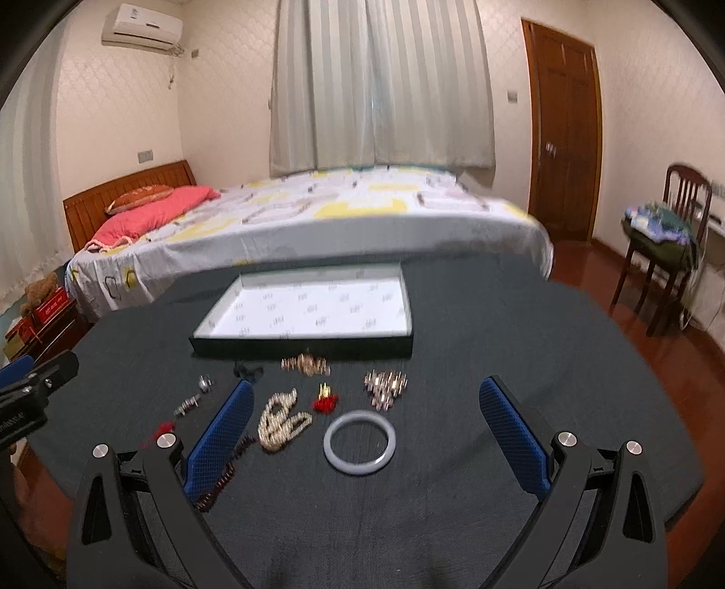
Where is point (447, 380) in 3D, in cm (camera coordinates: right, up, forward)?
(9.3, -8.9, 30.3)

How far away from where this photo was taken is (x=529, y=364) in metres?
0.304

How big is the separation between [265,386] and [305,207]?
0.677 m

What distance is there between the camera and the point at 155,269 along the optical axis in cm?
74.6

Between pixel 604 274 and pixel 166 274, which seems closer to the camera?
pixel 166 274

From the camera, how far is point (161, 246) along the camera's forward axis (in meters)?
0.736

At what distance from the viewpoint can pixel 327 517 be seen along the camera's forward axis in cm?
18.0

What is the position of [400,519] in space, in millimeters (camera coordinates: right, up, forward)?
(28, -175, 174)

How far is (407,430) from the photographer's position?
0.253 meters

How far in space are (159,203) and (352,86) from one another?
57.44 inches

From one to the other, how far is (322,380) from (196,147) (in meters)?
2.465

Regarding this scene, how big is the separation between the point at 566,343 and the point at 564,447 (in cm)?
35.3

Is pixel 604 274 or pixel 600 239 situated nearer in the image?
pixel 604 274

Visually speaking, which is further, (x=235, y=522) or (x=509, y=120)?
(x=509, y=120)

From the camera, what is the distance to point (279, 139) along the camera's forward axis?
5.656 ft

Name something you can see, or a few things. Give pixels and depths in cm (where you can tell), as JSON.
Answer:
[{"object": "pale bangle", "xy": [360, 442]}, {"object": "pearl strand", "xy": [280, 420]}, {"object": "small red tassel charm", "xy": [325, 400], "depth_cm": 28.5}, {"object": "rhinestone brooch", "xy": [385, 385], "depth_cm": 29.3}, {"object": "shallow tray", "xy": [298, 340], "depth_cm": 33.9}, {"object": "bed", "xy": [316, 217], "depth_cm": 69.9}]

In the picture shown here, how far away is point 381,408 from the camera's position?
279 mm

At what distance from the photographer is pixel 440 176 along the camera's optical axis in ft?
4.913
